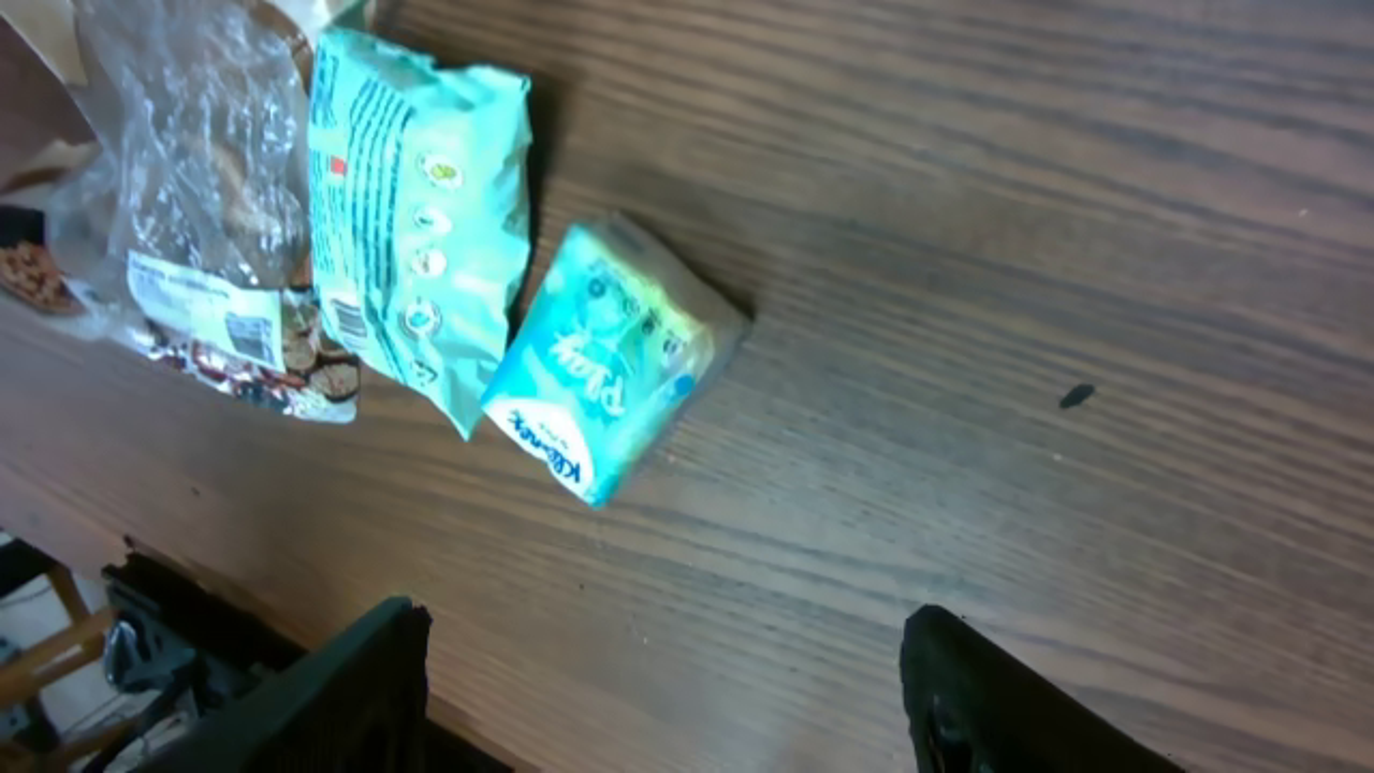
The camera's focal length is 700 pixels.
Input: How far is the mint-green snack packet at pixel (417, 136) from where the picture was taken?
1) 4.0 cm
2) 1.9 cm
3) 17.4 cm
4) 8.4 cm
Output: 3
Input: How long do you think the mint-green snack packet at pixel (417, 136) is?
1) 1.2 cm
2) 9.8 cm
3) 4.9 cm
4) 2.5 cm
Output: 2
